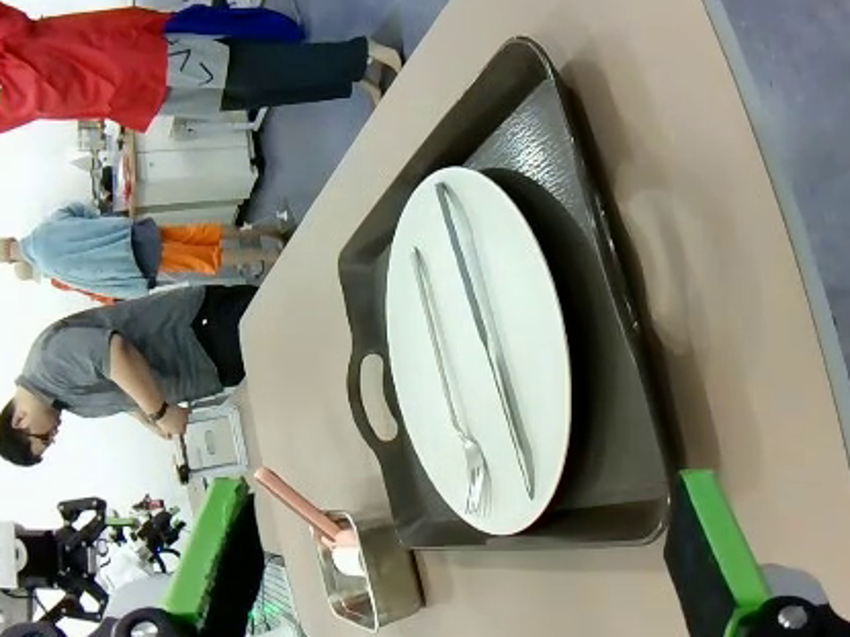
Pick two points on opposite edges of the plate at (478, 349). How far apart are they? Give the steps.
Actual size ≈ 25.4 cm
Edges: (449, 169), (509, 533)
Size in the image = √((509 - 449)² + (533 - 169)²) = 369 px
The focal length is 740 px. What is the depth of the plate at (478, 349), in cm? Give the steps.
Distance = focal length × actual size / size in the image = 740 × 25.4 / 369 = 50.9 cm
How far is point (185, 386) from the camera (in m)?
2.20
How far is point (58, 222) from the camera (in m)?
3.34
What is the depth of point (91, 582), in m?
0.78
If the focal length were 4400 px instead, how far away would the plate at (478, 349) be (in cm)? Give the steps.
Distance = focal length × actual size / size in the image = 4400 × 25.4 / 369 = 302.9 cm
